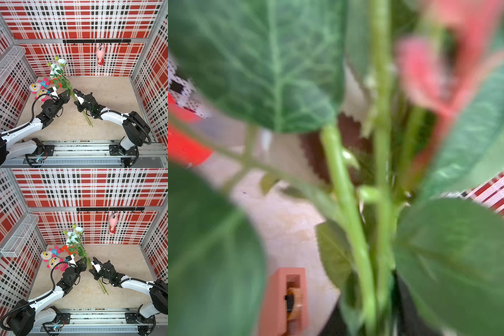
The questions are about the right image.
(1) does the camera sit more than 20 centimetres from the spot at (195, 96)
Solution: yes
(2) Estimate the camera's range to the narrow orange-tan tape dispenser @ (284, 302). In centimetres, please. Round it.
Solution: It's roughly 28 centimetres from the lens.
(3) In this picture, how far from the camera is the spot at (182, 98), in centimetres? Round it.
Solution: About 49 centimetres.
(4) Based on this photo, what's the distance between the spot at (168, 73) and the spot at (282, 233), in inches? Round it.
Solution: Around 15 inches, point to point.
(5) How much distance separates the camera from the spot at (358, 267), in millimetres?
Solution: Roughly 74 millimetres from the viewpoint.
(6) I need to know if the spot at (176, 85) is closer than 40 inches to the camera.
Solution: yes
